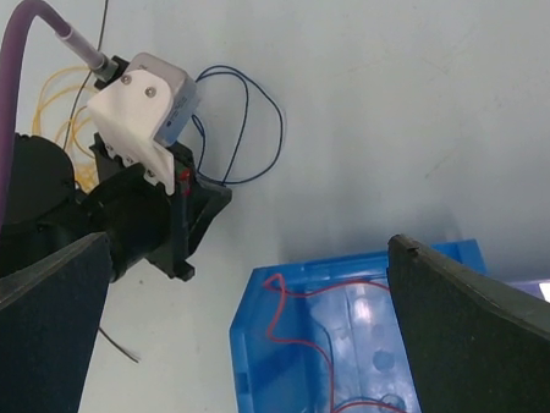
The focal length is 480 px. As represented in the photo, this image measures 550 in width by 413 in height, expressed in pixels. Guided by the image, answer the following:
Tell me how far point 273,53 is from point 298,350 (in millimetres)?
252

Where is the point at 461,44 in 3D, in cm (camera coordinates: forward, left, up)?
(37.3, -14.5, 12.6)

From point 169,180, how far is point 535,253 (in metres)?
0.26

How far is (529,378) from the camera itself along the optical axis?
0.250 ft

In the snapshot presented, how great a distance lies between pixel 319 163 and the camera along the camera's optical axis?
0.40 meters

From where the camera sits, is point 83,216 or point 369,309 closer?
point 83,216

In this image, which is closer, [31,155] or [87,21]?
[31,155]

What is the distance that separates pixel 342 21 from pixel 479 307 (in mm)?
358

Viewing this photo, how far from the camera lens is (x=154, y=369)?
429 millimetres

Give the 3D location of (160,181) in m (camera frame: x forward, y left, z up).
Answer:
(0.289, 0.070, 0.015)

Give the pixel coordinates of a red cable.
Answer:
[276,286]

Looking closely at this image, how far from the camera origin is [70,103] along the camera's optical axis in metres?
0.48

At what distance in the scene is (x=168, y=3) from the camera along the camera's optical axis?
0.46 m

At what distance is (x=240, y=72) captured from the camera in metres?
0.43

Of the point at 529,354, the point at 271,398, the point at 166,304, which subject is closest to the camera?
the point at 529,354

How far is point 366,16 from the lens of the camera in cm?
39.7

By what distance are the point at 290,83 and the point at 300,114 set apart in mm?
29

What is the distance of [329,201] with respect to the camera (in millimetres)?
394
